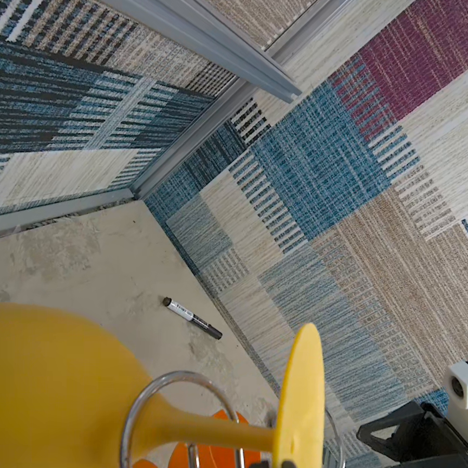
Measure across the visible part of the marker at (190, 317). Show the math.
Actual size ~ 14.2 cm
Opposite edges: (163, 299), (221, 337)
Size in pixels = sqrt((221 - 163)**2 + (337 - 299)**2) = 69 px
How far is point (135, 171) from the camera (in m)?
0.740
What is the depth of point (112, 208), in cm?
68.9
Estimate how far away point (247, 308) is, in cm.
84.8
